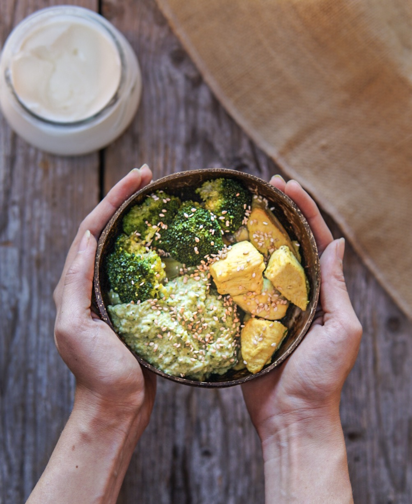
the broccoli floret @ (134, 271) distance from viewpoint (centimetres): 42.4
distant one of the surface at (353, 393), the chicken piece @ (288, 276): surface at (353, 393)
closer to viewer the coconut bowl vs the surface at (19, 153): coconut bowl
